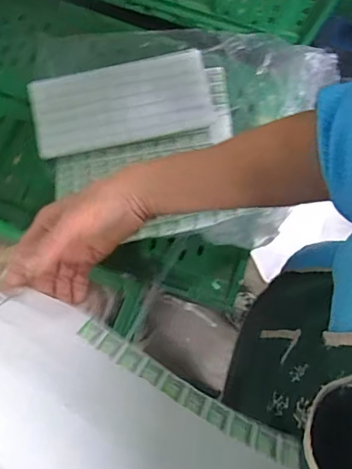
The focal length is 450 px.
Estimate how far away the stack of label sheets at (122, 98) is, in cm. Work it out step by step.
Edges: (34, 124), (210, 89)
Real span ≈ 28.8 cm
Apparent span = √((210 − 34)² + (124 − 89)²) = 179 px
Depth = focal length × real span ÷ apparent span = 450 × 28.8 ÷ 179 = 72.4 cm
